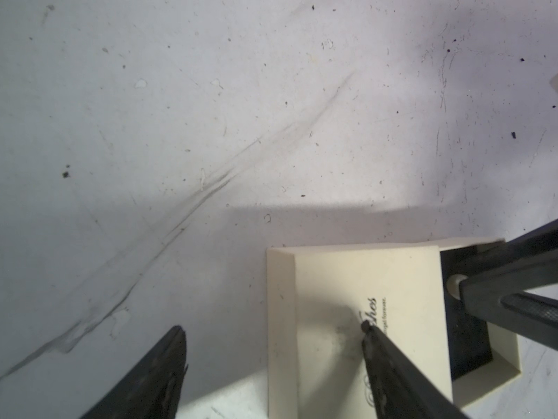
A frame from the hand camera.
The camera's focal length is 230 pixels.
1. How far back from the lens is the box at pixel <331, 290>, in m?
Maybe 0.094 m.
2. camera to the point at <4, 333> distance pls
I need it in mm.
It's about 86 mm away.
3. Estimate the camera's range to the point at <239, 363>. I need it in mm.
The camera is 114 mm from the point at <239, 363>.
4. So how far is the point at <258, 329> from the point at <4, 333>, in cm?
approx 9.8 cm
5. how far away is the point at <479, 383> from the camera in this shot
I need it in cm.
14.1 cm or so.
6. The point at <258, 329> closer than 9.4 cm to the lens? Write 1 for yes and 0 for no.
0
